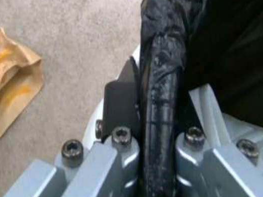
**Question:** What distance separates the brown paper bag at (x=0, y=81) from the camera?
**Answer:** 47.1 centimeters

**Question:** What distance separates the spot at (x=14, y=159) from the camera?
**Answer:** 46.4 centimeters

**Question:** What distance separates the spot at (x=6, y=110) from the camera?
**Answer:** 48.2 centimeters

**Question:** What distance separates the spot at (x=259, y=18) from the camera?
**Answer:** 17.8 centimeters

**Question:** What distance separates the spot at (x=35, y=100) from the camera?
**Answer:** 52.2 centimeters

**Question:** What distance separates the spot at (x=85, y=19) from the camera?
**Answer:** 66.2 centimeters

